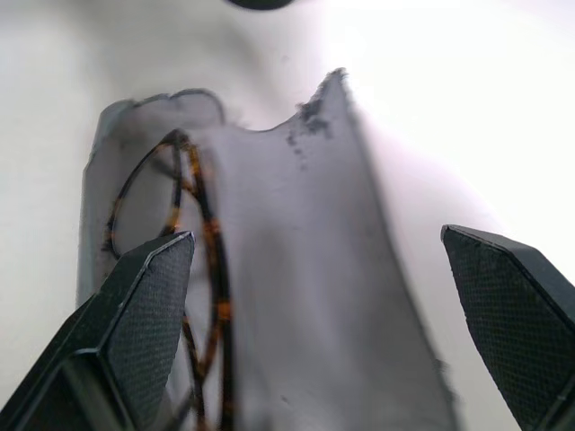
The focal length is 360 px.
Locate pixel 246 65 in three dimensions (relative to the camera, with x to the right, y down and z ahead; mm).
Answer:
(-22, -88, 209)

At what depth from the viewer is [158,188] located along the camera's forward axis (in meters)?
0.15

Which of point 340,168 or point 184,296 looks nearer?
point 184,296

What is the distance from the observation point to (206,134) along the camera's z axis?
0.595ft

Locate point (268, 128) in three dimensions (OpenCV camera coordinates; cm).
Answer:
(-0.8, -4.6, 18.9)

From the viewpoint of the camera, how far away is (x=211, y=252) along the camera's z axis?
154mm

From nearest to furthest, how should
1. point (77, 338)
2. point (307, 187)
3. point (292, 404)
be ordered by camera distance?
point (77, 338), point (292, 404), point (307, 187)

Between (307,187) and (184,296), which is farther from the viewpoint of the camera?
(307,187)

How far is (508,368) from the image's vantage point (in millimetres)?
72

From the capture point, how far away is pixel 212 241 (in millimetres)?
156

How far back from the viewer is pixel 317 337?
138 mm

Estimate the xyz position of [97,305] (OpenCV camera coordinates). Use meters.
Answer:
(-0.033, 0.016, 0.062)

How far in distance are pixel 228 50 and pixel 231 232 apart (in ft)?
0.40

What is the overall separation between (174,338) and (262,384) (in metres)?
0.06

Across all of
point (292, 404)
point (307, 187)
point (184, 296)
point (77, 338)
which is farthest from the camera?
point (307, 187)

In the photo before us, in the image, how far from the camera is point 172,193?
0.15m

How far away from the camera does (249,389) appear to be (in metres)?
0.13

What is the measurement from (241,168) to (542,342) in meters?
0.14

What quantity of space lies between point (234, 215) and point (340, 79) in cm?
10.7

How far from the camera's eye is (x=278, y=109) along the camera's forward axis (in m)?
0.20

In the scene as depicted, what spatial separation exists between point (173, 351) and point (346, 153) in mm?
133

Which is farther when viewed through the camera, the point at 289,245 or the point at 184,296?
the point at 289,245
